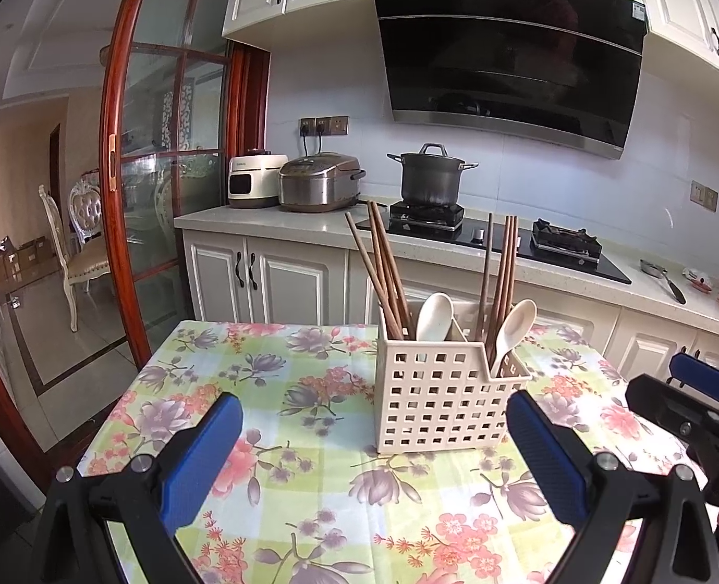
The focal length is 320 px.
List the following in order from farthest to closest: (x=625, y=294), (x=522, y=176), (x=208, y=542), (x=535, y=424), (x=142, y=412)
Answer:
1. (x=522, y=176)
2. (x=625, y=294)
3. (x=142, y=412)
4. (x=208, y=542)
5. (x=535, y=424)

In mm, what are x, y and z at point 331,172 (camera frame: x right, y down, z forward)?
(-102, -424, 1082)

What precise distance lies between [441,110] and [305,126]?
67.8 centimetres

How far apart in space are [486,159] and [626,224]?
0.649m

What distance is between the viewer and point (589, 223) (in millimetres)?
1027

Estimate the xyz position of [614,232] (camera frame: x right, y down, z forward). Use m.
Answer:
(1.023, -0.257, 0.984)

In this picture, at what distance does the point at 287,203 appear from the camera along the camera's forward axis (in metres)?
1.140

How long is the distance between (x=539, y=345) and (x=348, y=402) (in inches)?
14.90

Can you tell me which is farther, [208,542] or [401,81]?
[401,81]

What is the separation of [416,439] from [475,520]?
10.5cm

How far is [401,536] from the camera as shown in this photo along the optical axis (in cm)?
22.0

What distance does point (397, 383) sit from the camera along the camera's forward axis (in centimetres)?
26.7

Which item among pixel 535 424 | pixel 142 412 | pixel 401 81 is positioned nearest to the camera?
pixel 535 424

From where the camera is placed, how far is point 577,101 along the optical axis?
758mm

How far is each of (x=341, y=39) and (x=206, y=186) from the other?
38.38 inches

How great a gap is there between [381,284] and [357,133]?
1.217 m

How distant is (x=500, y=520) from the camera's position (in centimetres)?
22.6

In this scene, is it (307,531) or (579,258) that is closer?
(307,531)

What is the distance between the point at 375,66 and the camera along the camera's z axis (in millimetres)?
1159

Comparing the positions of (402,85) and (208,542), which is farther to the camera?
(402,85)

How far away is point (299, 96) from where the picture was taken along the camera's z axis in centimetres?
135.6

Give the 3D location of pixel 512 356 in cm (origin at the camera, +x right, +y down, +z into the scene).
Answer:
(16.0, 6.7, 30.6)

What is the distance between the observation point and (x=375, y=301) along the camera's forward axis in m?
0.896
